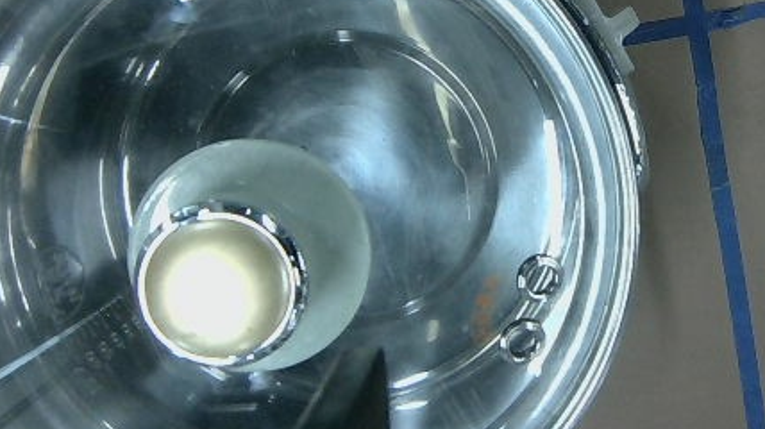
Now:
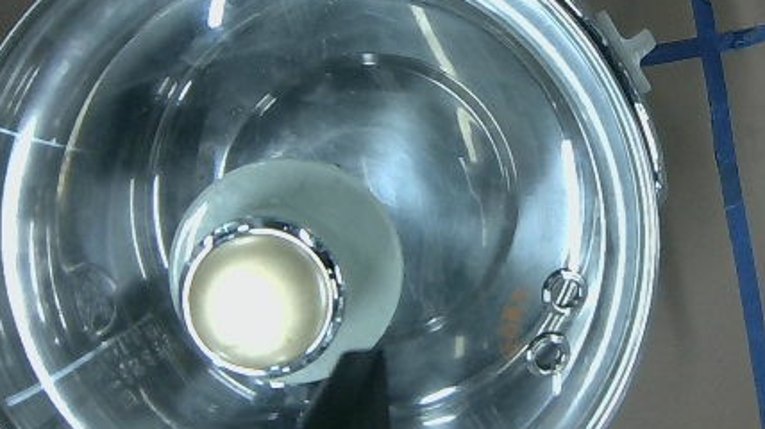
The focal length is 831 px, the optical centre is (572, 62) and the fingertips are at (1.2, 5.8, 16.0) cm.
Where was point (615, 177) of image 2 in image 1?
[595, 161]
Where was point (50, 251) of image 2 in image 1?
[12, 232]
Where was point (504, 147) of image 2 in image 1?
[485, 127]
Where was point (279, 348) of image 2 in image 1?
[240, 335]
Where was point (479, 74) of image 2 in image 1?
[458, 52]
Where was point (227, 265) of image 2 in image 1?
[186, 250]
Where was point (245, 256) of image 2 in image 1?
[204, 241]
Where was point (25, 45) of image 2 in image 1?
out of view
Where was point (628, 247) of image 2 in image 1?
[607, 232]
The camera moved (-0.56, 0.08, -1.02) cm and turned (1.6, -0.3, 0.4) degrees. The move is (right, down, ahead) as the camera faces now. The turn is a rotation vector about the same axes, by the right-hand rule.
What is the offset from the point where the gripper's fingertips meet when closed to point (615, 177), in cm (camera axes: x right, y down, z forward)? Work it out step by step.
In image 1: (595, 161)
Lens distortion: small
Without the rotation = (595, 161) rotated by (-1.6, 0.3, -0.4) degrees = (600, 184)
Disparity in x = 600 - 615 = -15 px
Pixels from centre = 600 - 572 = 28 px
Depth = (focal length · move right - pixels from centre · move ahead) / disparity = (831 · (-0.56) - 28 · (-1.02)) / (-15) = (-465.36 - (-28.56)) / (-15) = -436.8 / (-15) = 29.1 cm
Right of the camera = (x - centre x) · depth / focal length = (615 - 572) · 29.1 / 831 = 1.5 cm
Down from the camera = (y - centre y) · depth / focal length = (177 - 62) · 29.1 / 831 = 4.0 cm
From the fingertips = (right, down, depth) - fingertips = (1.5, 4.0, 29.1) - (1.2, 5.8, 16.0) = (0.3, -1.8, 13.1) cm
If I closed now, would that point be between the fingertips? no
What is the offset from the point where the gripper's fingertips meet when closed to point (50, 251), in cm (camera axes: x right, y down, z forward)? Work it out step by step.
In image 1: (12, 232)
Lens distortion: small
Without the rotation = (12, 232) rotated by (-1.6, 0.3, -0.4) degrees = (16, 260)
Disparity in x = 16 - 50 = -34 px
Pixels from centre = 16 - 572 = -556 px
Depth = (focal length · move right - pixels from centre · move ahead) / disparity = (831 · (-0.56) - (-556) · (-1.02)) / (-34) = (-465.36 - 567.12) / (-34) = -1032.48 / (-34) = 30.4 cm
Right of the camera = (x - centre x) · depth / focal length = (50 - 572) · 30.4 / 831 = -19.1 cm
Down from the camera = (y - centre y) · depth / focal length = (251 - 62) · 30.4 / 831 = 6.9 cm
From the fingertips = (right, down, depth) - fingertips = (-19.1, 6.9, 30.4) - (1.2, 5.8, 16.0) = (-20.3, 1.1, 14.4) cm
If I closed now, would that point be between the fingertips? no
